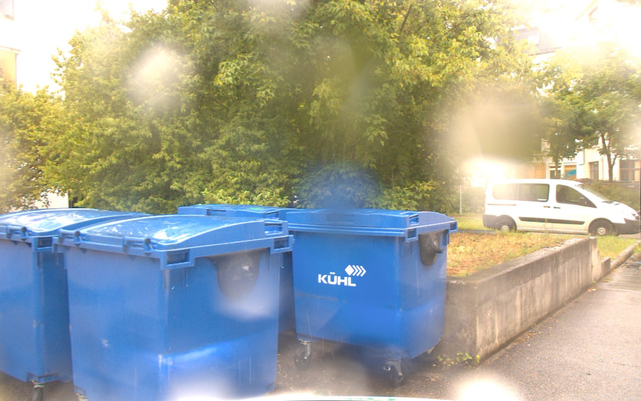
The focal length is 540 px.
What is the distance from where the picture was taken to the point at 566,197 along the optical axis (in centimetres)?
1741

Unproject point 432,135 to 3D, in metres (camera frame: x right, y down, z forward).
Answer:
(1.98, -1.10, 10.02)

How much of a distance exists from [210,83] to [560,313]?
20.1ft

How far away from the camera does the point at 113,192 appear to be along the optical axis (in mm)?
8957

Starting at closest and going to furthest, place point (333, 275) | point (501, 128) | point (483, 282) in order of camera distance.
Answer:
point (333, 275) < point (483, 282) < point (501, 128)

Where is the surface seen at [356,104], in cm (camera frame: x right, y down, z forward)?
(44, -129, 790)

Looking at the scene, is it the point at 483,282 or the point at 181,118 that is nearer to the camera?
the point at 483,282

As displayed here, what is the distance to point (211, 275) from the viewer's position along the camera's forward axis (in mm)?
2950

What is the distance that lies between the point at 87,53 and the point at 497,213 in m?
14.0

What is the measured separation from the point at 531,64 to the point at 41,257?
11.2 m

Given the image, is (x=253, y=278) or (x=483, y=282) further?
(x=483, y=282)

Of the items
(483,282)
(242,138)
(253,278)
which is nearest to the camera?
(253,278)

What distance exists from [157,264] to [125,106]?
260 inches

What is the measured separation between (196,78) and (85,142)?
251cm

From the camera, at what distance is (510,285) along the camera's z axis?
5246 millimetres

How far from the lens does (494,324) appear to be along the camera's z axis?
15.8 feet

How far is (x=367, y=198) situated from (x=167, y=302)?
622 cm

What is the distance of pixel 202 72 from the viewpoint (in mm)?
9151

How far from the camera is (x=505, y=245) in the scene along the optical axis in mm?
7463

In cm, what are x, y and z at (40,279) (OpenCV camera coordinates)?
(-187, 51, 352)

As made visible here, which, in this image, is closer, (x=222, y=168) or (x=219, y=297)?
(x=219, y=297)

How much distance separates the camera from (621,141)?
105ft

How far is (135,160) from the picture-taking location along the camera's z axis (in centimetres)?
896
